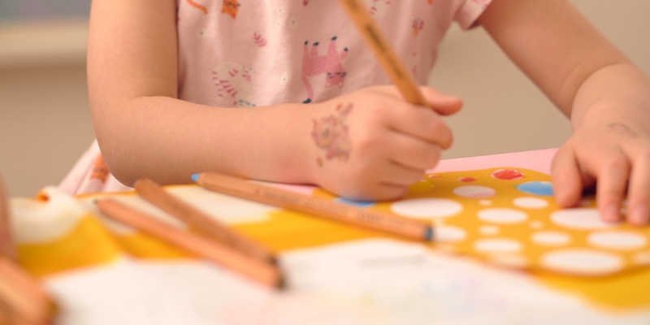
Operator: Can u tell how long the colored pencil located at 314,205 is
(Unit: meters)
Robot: Around 0.160m, longest side.
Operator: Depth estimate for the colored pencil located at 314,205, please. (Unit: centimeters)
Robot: Around 63.2cm.
